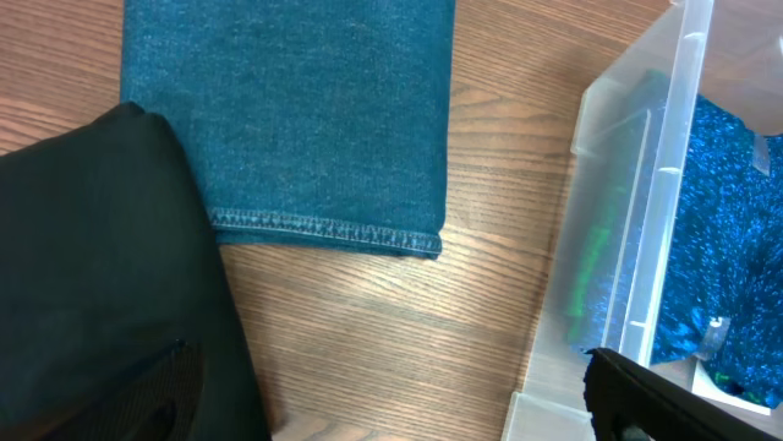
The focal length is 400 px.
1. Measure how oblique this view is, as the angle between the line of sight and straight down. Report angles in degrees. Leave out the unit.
12
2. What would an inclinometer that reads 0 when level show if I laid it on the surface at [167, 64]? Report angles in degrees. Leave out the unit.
2
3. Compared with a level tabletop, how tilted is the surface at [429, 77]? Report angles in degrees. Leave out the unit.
26
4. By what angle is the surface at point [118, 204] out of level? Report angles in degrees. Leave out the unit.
17
